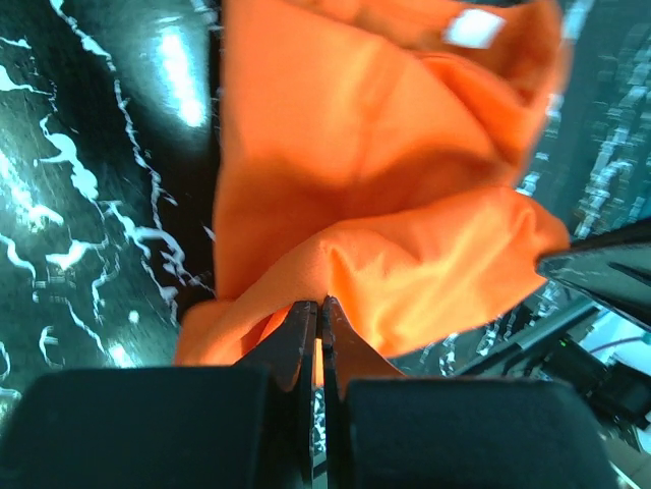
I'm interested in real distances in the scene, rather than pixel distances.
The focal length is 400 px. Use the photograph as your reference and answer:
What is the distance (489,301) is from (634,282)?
7.2 cm

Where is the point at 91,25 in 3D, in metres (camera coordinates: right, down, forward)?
(-0.082, -0.077, 0.136)

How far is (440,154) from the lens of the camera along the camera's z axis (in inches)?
8.43

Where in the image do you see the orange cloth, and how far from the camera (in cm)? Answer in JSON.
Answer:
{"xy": [387, 194], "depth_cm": 21.3}

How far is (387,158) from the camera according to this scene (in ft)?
0.658

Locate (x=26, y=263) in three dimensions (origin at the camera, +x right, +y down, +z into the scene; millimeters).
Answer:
(-126, 6, 165)

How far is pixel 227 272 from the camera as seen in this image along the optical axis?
7.79 inches

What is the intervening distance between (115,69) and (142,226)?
67 millimetres

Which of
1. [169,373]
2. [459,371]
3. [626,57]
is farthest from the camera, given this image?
[459,371]

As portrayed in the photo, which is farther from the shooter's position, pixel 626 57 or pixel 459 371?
pixel 459 371

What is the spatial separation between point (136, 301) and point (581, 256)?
236 mm

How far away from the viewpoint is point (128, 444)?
3.0 cm

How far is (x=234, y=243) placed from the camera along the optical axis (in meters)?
0.194

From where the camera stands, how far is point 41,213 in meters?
0.158

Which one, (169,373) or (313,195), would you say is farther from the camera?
(313,195)

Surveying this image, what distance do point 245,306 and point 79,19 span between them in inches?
4.48

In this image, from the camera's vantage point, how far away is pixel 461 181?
0.739 ft

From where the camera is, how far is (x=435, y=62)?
190 millimetres
